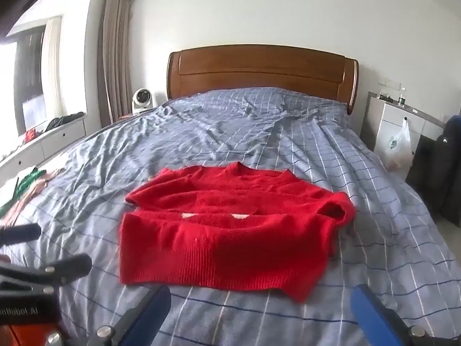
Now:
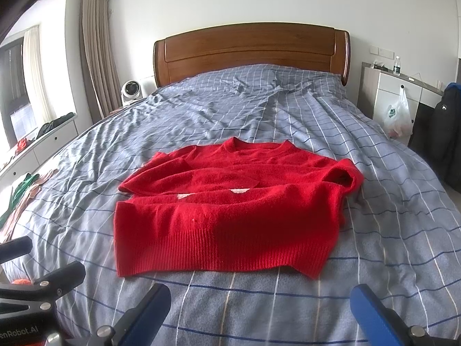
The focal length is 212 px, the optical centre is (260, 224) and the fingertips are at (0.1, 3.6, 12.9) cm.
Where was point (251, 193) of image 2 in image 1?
[250, 219]
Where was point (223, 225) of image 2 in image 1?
[223, 247]
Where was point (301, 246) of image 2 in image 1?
[291, 271]
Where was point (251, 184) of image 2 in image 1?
[251, 210]
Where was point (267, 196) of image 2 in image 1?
[265, 224]
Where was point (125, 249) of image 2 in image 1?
[129, 259]
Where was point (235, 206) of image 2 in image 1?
[235, 231]
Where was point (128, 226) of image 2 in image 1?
[133, 237]
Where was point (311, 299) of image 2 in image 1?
[296, 319]
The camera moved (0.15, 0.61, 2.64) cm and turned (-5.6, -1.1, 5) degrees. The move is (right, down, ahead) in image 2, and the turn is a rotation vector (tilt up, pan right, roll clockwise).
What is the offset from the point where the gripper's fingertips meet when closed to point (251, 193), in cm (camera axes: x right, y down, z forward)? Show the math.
In image 1: (250, 219)
Lens distortion: small
With the camera's turn undone = (250, 219) rotated by (5.6, 1.1, -5) degrees = (253, 199)
Parallax in y = 199 - 193 = 6 px, too small to triangulate
Depth by eye ≈ 29.5 cm
Right of the camera ≈ -1.4 cm
Down from the camera ≈ -4.4 cm
Offset = (right, down, depth) - fingertips = (-1.4, -4.4, 29.5) - (0.1, 3.6, 12.9) = (-1.5, -8.0, 16.6) cm
Between the fingers? no
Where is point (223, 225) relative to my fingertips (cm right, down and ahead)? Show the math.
In image 1: (223, 247)
Lens distortion: small
With the camera's turn undone = (223, 247) rotated by (5.6, 1.1, -5) degrees = (229, 229)
Parallax in x = 229 - 223 = 6 px, too small to triangulate
Depth by eye ≈ 23.8 cm
Right of the camera = (x - centre x) * depth / focal length = (223 - 260) * 23.8 / 212 = -4.2 cm
Down from the camera = (y - centre y) * depth / focal length = (225 - 224) * 23.8 / 212 = 0.1 cm
Offset = (right, down, depth) - fingertips = (-4.2, 0.1, 23.8) - (0.1, 3.6, 12.9) = (-4.3, -3.5, 10.9) cm
Between the fingers? no
